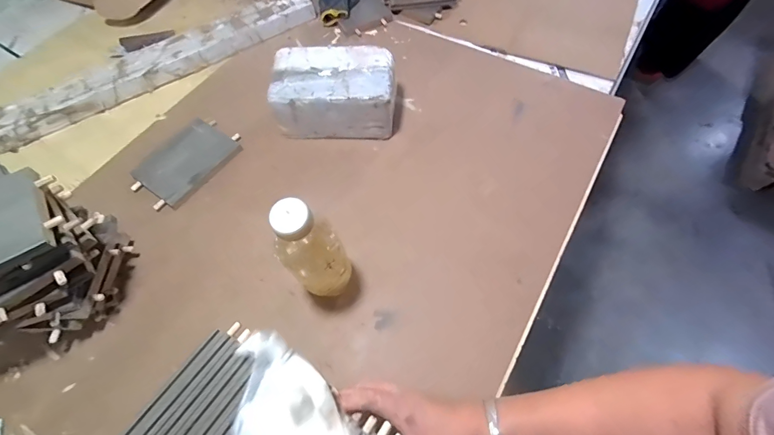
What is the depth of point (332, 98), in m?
0.582
